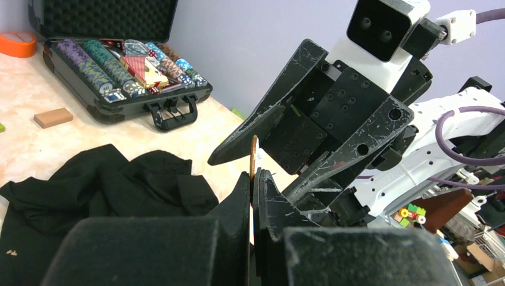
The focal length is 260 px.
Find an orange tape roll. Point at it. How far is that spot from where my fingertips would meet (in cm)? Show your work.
Where the fingertips would meet: at (256, 176), depth ≈ 14.9 cm
Orange tape roll: at (18, 42), depth ≈ 49.6 cm
Forward = object depth - fingertip depth = 49.6 - 14.9 = 34.7 cm
Right of the fingertips ≈ -46.4 cm
Down from the fingertips ≈ -21.6 cm
Straight-line distance = sqrt(forward^2 + right^2 + down^2) = sqrt(34.7^2 + (-46.4)^2 + (-21.6)^2) = 61.8 cm
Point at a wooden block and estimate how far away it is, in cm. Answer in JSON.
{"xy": [47, 119], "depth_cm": 43.6}
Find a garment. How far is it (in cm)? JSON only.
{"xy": [102, 186], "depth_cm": 36.9}
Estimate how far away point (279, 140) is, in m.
0.228
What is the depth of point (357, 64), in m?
0.200
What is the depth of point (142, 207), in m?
0.387
